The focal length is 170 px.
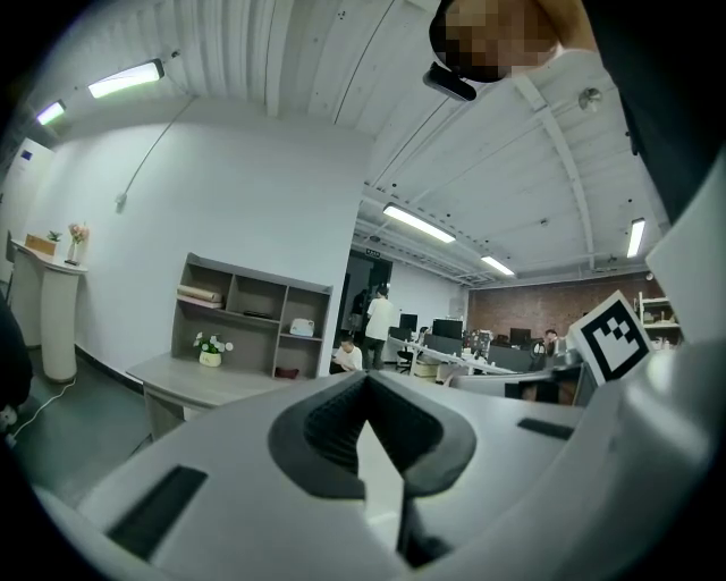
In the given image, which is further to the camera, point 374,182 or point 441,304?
point 441,304

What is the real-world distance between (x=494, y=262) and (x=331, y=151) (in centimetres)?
340.4

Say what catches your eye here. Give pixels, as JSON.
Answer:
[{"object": "grey desk", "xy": [194, 382]}]

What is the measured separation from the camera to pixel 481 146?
115.6cm

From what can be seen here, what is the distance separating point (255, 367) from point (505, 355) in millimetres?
2470

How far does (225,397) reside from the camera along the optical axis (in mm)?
531

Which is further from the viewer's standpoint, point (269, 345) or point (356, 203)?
point (356, 203)

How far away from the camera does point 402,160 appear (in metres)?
1.597

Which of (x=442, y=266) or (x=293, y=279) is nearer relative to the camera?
(x=293, y=279)

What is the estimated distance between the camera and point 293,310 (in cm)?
101.2

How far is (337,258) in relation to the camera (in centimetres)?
115.7

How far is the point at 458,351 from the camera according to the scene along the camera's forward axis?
2.270 metres

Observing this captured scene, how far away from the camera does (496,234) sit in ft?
8.312

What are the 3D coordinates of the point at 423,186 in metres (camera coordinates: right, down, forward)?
(0.766, -1.330, 1.942)

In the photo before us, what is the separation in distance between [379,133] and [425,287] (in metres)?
4.068

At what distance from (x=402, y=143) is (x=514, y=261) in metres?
3.793

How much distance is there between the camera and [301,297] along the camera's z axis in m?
1.037

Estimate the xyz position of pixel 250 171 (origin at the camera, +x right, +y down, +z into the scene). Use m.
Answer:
(-0.788, -0.825, 0.927)
